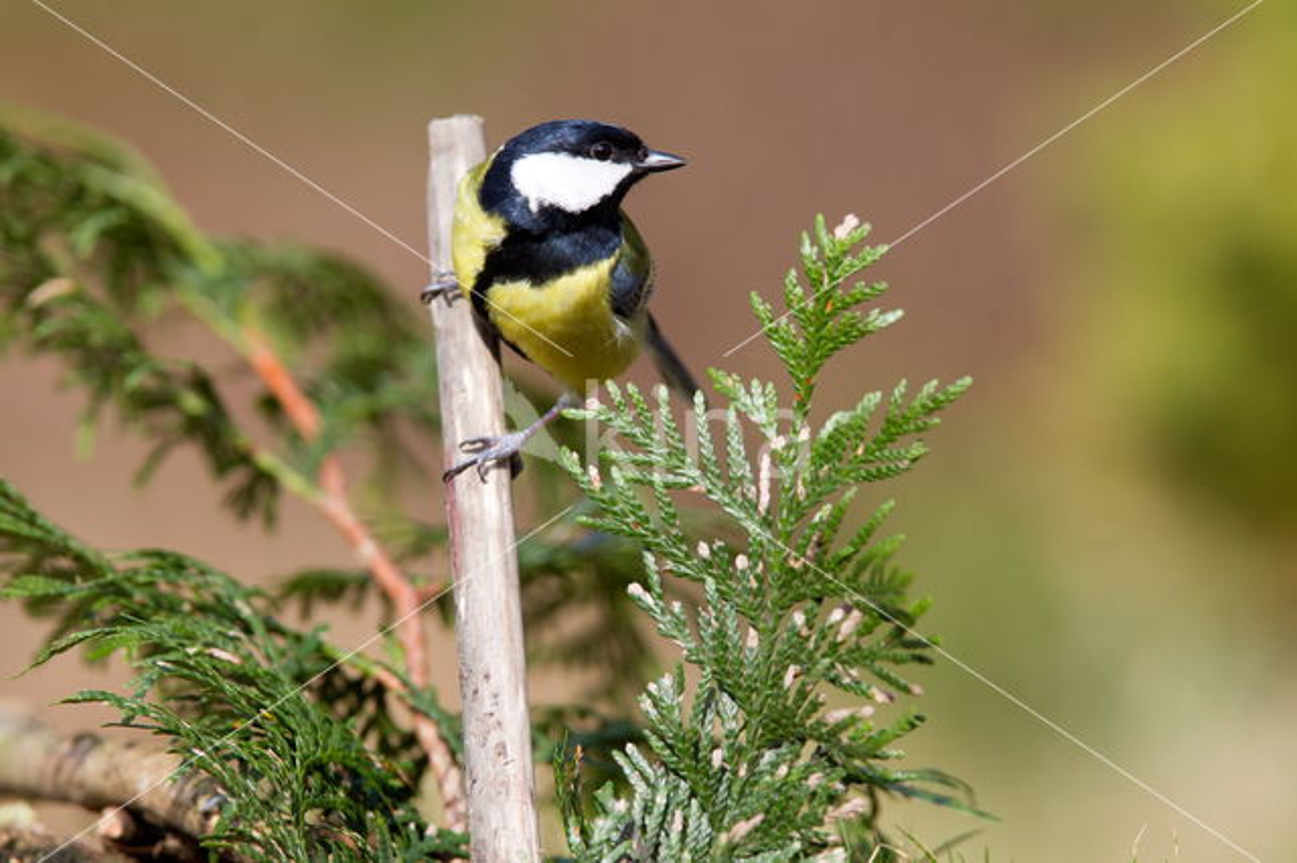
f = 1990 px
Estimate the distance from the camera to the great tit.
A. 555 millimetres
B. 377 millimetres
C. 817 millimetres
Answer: B
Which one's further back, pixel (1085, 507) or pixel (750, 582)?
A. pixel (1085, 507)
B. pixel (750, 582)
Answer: A
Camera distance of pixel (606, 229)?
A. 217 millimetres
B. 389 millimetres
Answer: B
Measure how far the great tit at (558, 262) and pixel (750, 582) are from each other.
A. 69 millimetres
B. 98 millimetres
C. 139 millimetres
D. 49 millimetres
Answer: C
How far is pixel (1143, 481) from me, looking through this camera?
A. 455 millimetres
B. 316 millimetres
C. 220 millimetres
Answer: A
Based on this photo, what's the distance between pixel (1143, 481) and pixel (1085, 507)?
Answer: 19 millimetres
